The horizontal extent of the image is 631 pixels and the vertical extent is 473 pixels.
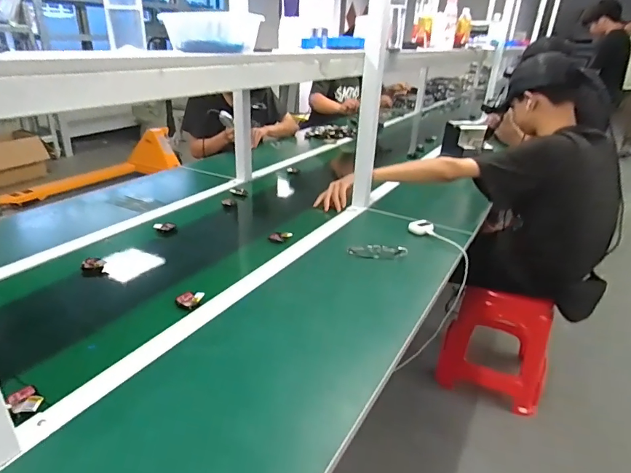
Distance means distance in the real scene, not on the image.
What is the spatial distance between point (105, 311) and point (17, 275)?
0.605 ft

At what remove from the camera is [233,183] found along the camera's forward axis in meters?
1.30

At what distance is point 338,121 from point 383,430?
1.48m

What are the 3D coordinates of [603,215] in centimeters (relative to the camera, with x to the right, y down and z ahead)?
(77.6, -5.7, 117.7)

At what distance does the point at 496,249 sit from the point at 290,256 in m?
0.77

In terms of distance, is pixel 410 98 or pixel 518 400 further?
pixel 410 98

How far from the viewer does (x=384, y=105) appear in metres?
2.39

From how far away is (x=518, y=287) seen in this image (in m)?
1.31

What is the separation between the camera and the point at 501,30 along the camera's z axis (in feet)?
7.41

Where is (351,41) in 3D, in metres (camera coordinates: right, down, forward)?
(0.110, -0.612, 1.292)

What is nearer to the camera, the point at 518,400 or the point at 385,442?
the point at 385,442

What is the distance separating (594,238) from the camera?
3.932 feet

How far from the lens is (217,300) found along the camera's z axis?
2.378 ft

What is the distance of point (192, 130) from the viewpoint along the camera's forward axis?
1.68 m

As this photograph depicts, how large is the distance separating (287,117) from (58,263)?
1.25m

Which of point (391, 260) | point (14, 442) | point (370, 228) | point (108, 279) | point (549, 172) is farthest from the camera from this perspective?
point (549, 172)

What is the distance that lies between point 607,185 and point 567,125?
190 millimetres

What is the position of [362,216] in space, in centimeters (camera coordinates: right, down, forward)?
(11.8, -5.3, 107.9)

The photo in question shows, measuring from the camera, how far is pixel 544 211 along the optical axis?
123.4 cm

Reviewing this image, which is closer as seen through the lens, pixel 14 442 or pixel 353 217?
pixel 14 442

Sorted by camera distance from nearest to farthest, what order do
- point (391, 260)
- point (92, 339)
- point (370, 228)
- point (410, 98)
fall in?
point (92, 339) < point (391, 260) < point (370, 228) < point (410, 98)

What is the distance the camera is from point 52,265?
2.706 ft

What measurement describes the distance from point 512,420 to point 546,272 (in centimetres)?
47.8
